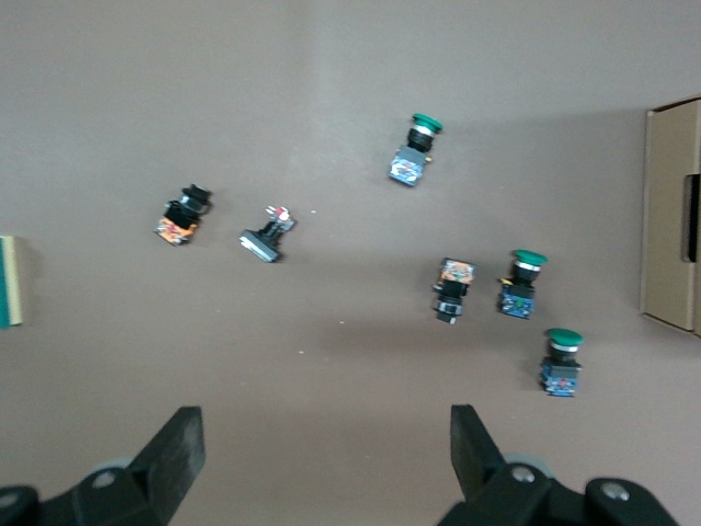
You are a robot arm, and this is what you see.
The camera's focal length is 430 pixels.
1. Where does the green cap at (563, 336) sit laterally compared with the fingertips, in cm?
right by 27 centimeters
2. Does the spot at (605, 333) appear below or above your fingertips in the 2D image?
above
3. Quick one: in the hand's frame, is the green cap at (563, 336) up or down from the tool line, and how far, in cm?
down by 7 centimeters
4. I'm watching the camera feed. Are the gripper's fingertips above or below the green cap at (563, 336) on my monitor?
below
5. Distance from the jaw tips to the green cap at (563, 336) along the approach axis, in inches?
about 13 inches
